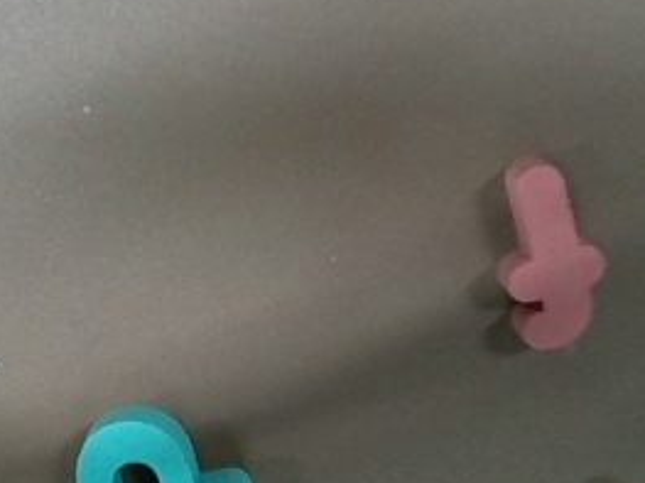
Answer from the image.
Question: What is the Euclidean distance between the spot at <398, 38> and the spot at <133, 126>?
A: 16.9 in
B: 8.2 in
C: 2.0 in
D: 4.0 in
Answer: C

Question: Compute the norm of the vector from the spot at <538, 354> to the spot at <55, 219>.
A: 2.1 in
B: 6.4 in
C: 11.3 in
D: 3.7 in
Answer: D

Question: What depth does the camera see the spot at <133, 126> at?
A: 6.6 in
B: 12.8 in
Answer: A

